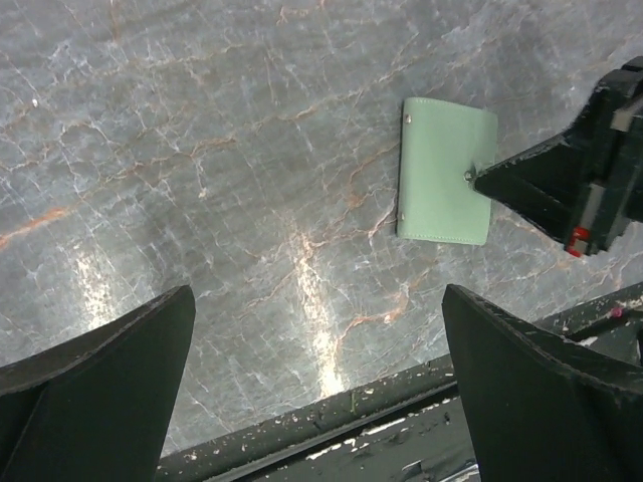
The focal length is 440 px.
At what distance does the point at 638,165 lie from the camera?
0.206 metres

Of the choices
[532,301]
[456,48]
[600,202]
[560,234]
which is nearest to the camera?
[600,202]

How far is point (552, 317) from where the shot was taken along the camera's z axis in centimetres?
38.4

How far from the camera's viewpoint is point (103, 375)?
3.43 inches

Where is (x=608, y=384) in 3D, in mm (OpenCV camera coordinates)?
(46, 23, 68)

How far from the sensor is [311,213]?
307mm

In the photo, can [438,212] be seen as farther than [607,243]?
Yes

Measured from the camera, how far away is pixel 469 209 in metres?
0.338

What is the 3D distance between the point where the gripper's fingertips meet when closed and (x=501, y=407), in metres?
0.068

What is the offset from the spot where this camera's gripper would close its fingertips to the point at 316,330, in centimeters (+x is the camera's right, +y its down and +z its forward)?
(-0.2, 4.5, 16.0)

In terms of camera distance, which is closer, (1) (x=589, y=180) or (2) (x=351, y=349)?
(1) (x=589, y=180)

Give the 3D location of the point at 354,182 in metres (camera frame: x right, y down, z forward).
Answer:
(0.024, -0.043, 0.317)

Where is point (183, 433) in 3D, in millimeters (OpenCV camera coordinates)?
(-90, 125, 281)

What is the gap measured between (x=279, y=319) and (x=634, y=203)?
0.721 feet

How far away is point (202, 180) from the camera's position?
0.925 feet

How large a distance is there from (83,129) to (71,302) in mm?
104

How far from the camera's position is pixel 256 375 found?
29.5cm

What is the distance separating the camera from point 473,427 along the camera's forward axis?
0.396 feet

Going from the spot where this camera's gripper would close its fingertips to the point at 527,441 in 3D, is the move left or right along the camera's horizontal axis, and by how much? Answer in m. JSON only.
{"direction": "right", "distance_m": 0.044}

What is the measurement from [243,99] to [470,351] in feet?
0.752

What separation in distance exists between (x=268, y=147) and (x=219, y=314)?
117mm

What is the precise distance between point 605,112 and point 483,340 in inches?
6.72

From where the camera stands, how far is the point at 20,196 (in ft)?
0.816

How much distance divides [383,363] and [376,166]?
0.484 feet

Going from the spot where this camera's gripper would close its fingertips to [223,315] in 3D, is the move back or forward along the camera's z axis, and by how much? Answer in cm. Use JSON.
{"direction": "forward", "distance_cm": 13.8}

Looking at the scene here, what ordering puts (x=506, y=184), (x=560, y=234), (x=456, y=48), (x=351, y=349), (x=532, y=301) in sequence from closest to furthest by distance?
(x=560, y=234) < (x=506, y=184) < (x=351, y=349) < (x=456, y=48) < (x=532, y=301)
